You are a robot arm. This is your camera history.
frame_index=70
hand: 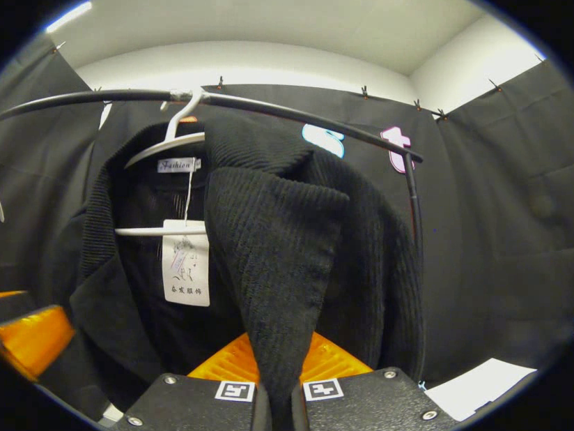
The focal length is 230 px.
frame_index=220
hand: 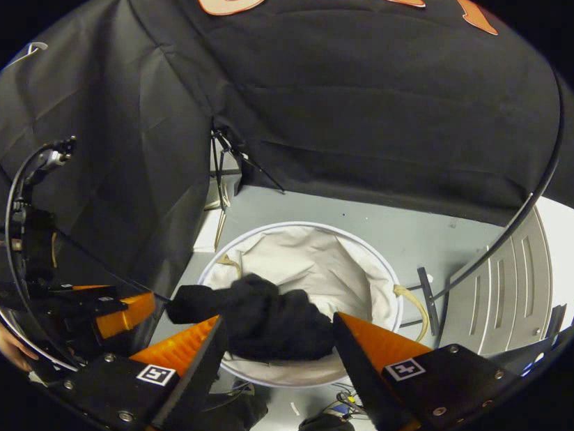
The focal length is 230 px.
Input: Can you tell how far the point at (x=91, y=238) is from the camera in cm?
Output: I'd say 64.1 centimeters.
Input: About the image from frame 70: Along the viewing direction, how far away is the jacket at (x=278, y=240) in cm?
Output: About 11.9 centimeters.
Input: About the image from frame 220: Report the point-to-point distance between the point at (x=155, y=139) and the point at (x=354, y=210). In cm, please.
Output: It's about 96.6 centimeters.
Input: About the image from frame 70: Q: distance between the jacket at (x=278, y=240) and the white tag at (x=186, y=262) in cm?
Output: 13.4 centimeters
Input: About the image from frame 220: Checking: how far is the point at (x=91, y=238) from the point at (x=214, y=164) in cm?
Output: My estimate is 71.0 centimeters.
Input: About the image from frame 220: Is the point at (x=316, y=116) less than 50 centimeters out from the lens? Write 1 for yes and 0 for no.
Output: 0
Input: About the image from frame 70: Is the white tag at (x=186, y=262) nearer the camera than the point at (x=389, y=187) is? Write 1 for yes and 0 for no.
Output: 1
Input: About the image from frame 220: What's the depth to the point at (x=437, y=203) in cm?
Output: The depth is 87.6 centimeters.
